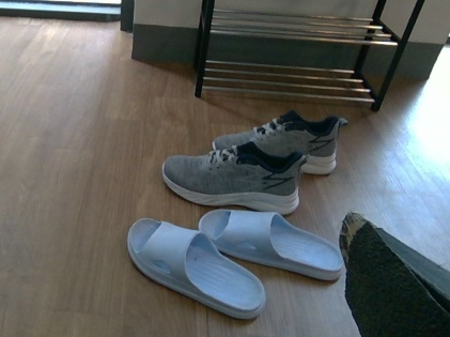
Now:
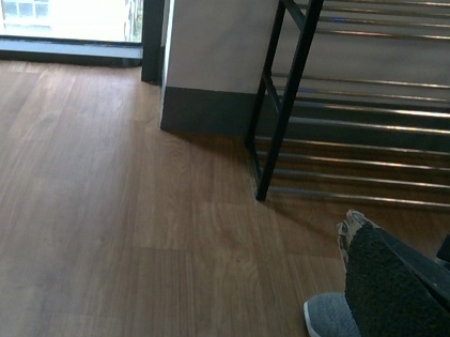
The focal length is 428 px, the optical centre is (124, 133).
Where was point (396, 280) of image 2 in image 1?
on the gripper
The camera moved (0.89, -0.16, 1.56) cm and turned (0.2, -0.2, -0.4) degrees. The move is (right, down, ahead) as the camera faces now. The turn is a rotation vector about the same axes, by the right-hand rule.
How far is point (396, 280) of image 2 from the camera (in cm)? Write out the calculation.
Same point in image 1: it moves with the camera, so can't triangulate
Estimated depth ~ 7.9 cm
